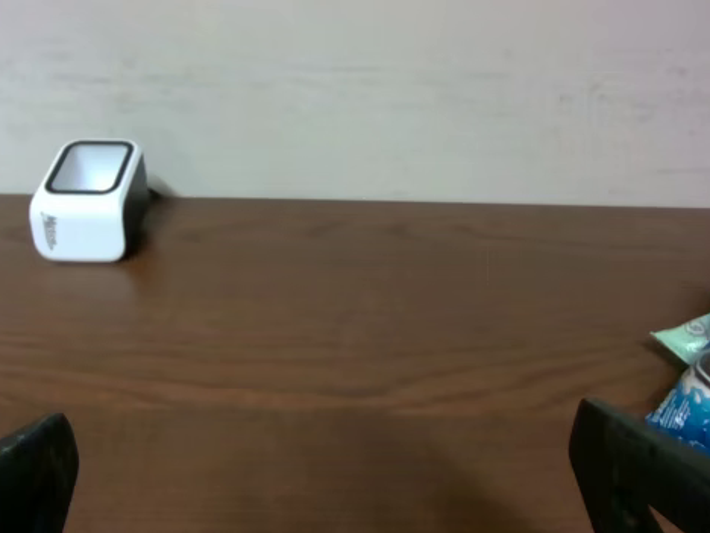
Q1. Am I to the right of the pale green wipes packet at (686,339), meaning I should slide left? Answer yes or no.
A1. No

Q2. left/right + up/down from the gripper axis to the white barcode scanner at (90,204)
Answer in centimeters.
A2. You'd move 20.7 cm left and 6.0 cm down.

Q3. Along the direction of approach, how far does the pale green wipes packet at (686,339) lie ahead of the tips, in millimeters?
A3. Approximately 228 mm.

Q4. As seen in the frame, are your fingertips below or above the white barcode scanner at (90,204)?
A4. The fingertips appear below the white barcode scanner at (90,204) in the frame.

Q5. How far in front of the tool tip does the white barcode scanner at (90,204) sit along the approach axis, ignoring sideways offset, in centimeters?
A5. Approximately 36.2 cm.

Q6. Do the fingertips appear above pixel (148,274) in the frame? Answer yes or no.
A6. No.

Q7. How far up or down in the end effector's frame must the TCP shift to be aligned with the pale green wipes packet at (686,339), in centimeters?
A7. Move the gripper 11.8 cm down.

